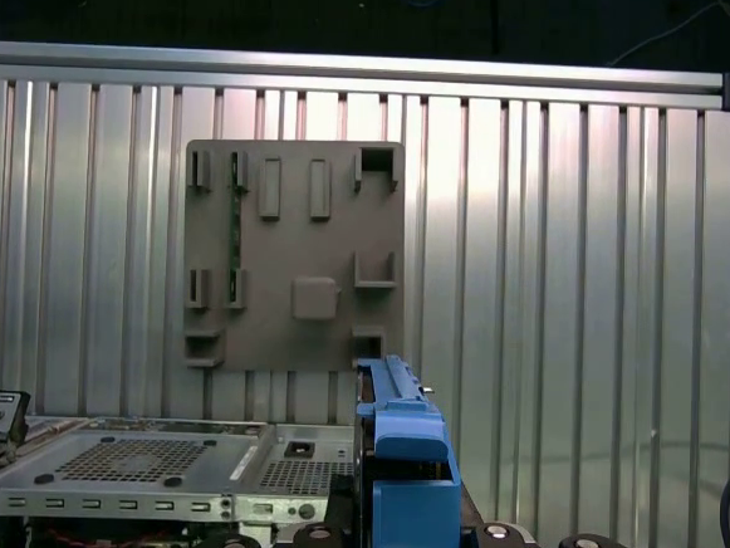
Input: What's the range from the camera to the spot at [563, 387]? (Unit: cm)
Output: Depth: 48.0 cm.
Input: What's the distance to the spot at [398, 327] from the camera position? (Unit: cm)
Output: About 47.0 cm from the camera.
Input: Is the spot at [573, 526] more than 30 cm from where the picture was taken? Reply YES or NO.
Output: YES
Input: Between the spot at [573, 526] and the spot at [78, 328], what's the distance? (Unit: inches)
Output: Looks like 20.3 in.
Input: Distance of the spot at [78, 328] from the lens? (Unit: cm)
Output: Roughly 46.9 cm.
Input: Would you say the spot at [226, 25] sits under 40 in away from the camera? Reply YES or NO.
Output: NO
